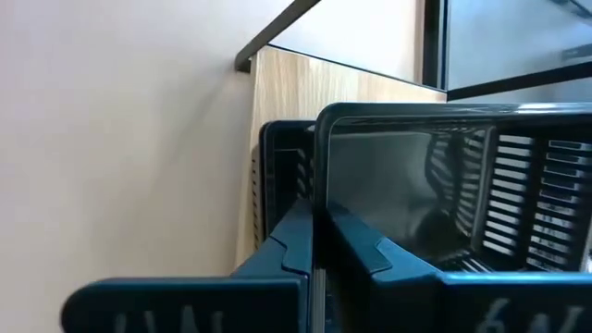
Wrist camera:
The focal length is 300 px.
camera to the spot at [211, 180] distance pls Around 0.238 m.
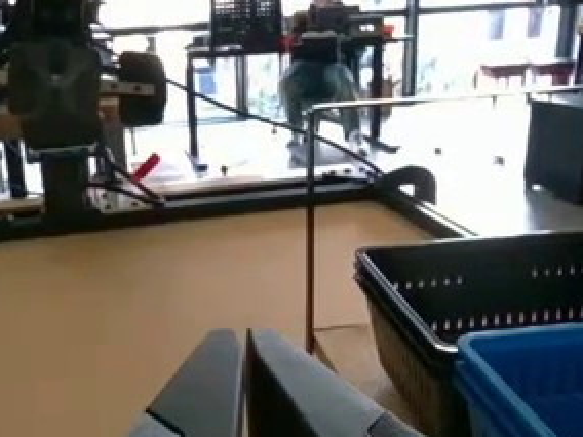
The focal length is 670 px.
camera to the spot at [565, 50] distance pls Around 4.071 m.
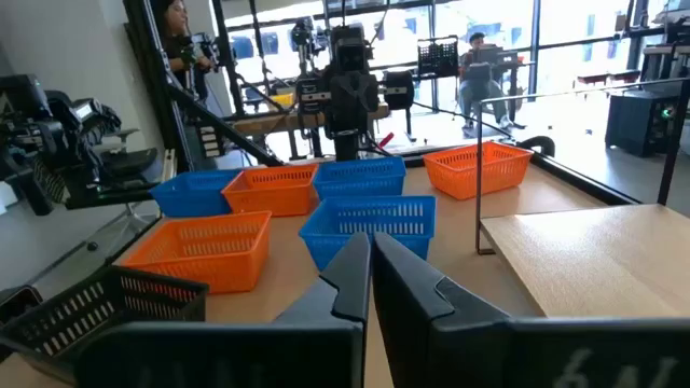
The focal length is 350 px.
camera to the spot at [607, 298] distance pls Around 0.264 m.
